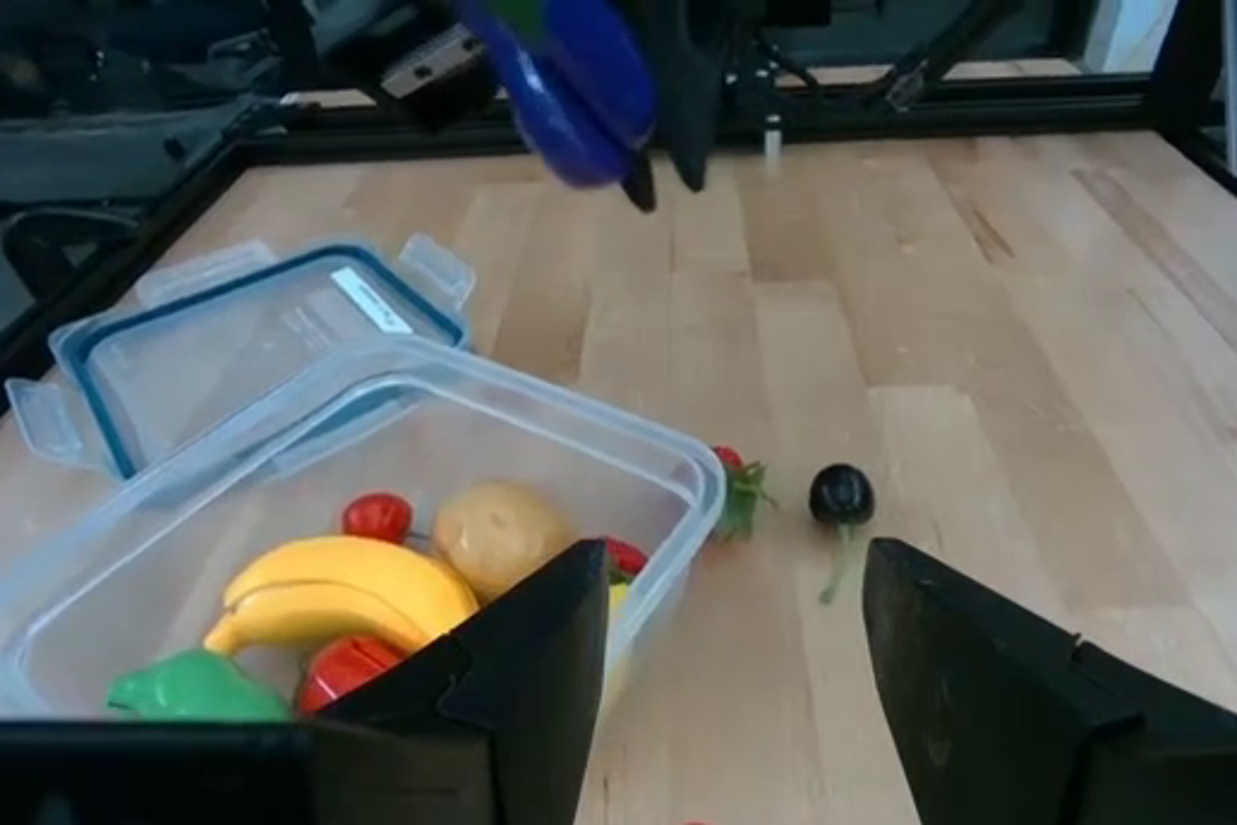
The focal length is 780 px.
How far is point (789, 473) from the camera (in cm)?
33.2
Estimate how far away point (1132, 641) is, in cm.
26.5
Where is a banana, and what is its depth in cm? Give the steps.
Position in the image: (336, 586)
Endpoints: (223, 595), (470, 592)
Size in the image = sqrt((470 - 223)^2 + (595 - 592)^2) = 247 px
Physical size: about 8.7 cm
Depth = focal length * physical size / size in the image = 780 * 8.7 / 247 = 27.5 cm
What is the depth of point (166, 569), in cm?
30.0
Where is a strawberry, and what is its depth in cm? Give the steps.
Position in the image: (746, 471)
Endpoints: (745, 460), (747, 535)
Size in the image = sqrt((747 - 745)^2 + (535 - 460)^2) = 75 px
Physical size: about 2.9 cm
Depth = focal length * physical size / size in the image = 780 * 2.9 / 75 = 30.2 cm
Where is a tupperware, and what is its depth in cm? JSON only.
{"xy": [171, 363], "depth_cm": 40.2}
